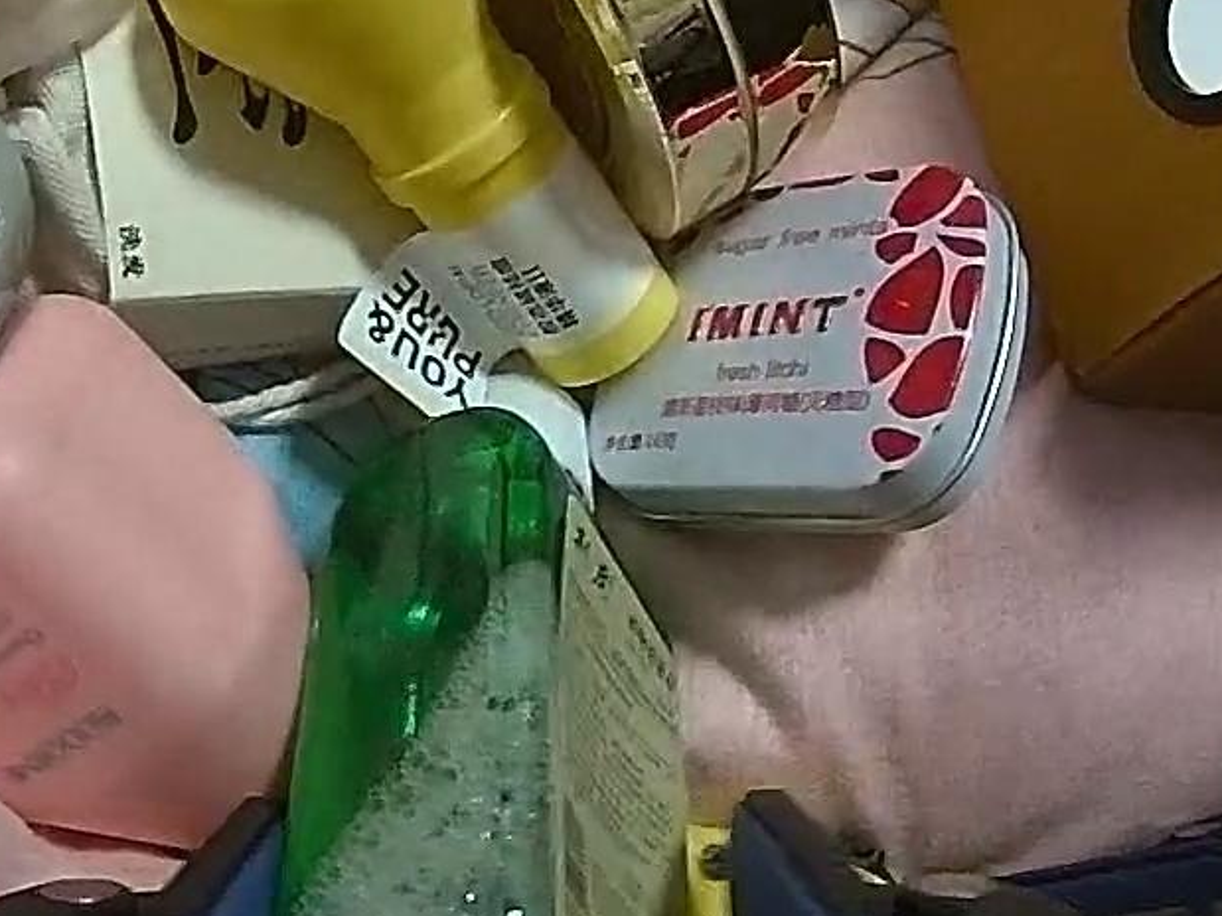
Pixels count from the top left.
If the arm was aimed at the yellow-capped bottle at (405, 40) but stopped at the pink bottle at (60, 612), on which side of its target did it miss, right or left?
left
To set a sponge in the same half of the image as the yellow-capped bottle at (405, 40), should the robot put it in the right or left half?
left
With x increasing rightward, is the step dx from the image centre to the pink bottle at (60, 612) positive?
no
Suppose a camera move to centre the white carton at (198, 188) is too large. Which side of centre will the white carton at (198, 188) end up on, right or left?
right
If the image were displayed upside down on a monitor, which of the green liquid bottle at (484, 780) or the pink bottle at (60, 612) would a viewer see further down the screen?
the pink bottle
